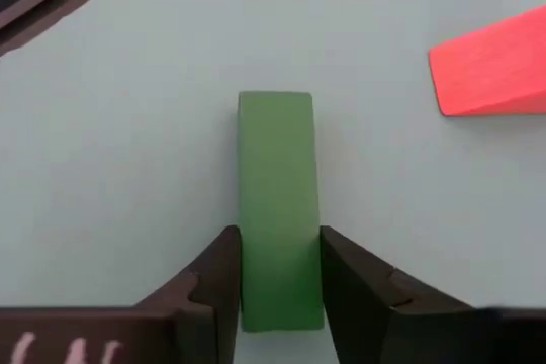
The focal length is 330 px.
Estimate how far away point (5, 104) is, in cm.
10.9
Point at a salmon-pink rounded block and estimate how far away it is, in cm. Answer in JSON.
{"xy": [498, 67], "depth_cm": 11.1}
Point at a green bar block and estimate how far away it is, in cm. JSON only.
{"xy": [278, 178], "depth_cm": 9.6}
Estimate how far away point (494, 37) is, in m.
0.112
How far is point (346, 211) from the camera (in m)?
0.107
